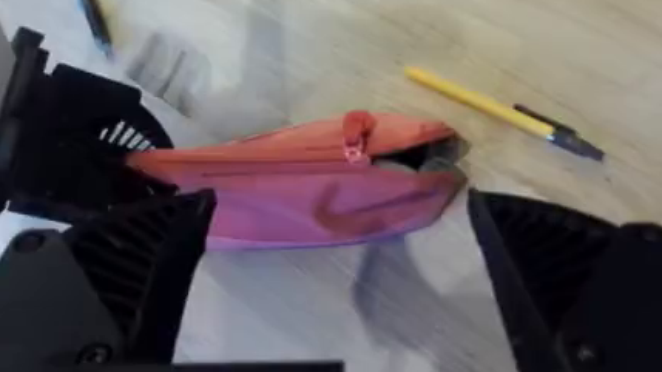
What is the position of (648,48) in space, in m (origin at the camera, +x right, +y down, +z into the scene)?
(0.216, -0.093, 0.375)

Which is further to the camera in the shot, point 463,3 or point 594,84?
point 463,3

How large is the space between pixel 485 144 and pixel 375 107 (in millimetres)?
85

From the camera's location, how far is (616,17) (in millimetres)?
384

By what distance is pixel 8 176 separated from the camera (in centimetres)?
29.6

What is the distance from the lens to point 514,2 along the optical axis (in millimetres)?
405

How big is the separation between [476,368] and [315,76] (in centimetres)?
24.1

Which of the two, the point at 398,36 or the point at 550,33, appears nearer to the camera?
the point at 550,33

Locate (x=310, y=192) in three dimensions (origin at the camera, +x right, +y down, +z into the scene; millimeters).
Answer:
(-12, 4, 347)

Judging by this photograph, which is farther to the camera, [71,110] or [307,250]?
[307,250]

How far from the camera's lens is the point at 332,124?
0.365 meters

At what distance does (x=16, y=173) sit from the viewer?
0.983ft

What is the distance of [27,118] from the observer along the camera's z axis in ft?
1.015

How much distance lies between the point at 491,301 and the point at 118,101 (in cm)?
27.8

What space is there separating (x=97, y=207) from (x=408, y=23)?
25.6 centimetres

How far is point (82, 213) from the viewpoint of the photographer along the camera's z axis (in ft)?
1.103

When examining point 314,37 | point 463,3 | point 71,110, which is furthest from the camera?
point 314,37

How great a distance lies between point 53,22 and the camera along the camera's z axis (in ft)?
1.707

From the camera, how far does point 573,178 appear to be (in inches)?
14.90

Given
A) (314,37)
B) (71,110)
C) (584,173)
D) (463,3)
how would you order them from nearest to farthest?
(71,110), (584,173), (463,3), (314,37)

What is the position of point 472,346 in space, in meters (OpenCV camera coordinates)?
(0.095, 0.107, 0.383)

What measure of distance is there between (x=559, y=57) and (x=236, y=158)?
9.23 inches

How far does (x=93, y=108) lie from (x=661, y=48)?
0.372 metres
